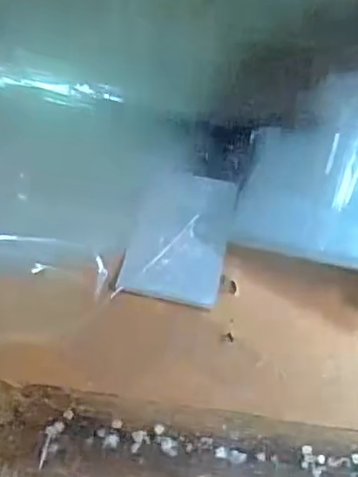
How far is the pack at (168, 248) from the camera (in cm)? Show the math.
Opposite edges: (190, 174), (164, 300)
Physical size ≈ 15.0 cm
Size in the image = √((190 - 164)² + (300 - 174)²) = 129 px
Focal length ≈ 590 px
Distance from the camera = focal length × physical size / size in the image = 590 × 15.0 / 129 = 68.6 cm
